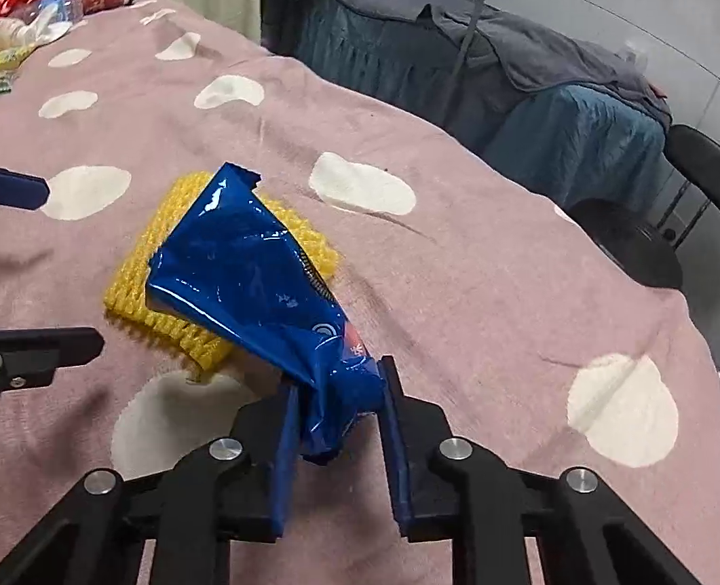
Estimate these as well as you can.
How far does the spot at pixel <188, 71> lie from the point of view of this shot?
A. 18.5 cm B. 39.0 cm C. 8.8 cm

B. 39.0 cm

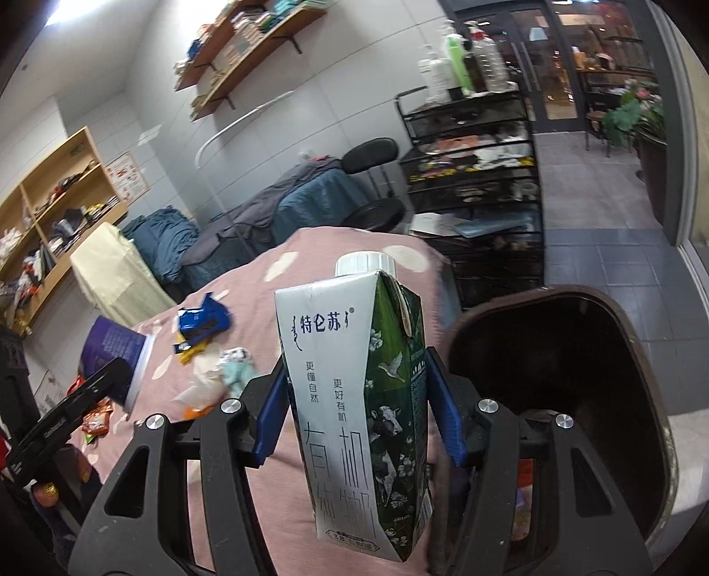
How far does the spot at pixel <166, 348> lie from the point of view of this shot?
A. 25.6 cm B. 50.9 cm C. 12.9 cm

B. 50.9 cm

